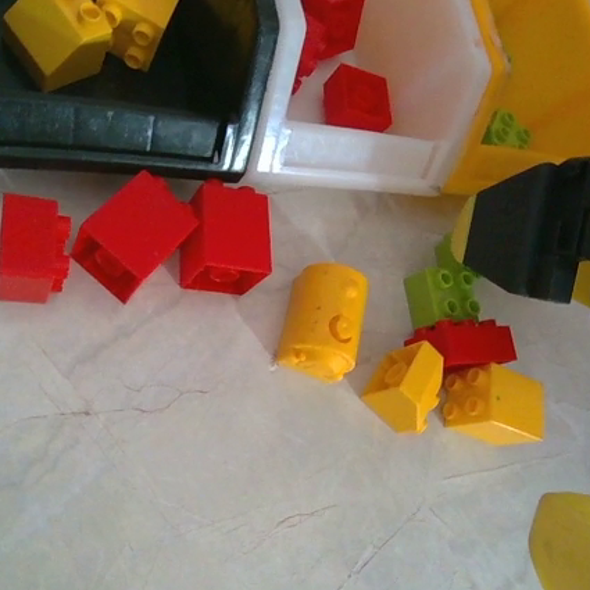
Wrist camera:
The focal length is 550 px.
(1) Splitting the picture with one vertical line so the lime green brick near (x=437, y=295) and the small red plastic brick near (x=142, y=225) land on different sides, which side gets the small red plastic brick near (x=142, y=225): left or right?
1. left
2. right
Solution: 1
(2) Shifting my gaze from the yellow cylinder near (x=326, y=303) to the small red plastic brick near (x=142, y=225) in this shot, do my eyes move right or left?
1. right
2. left
Solution: 2
(3) If the robot shifts sideways to the camera's right, does it go away from or toward the lime green brick near (x=437, y=295)?
1. away from
2. toward
Solution: 2
(4) Should the camera pan left to bring the black bin near (x=182, y=118) to the centre of the shot?
1. no
2. yes
Solution: 2
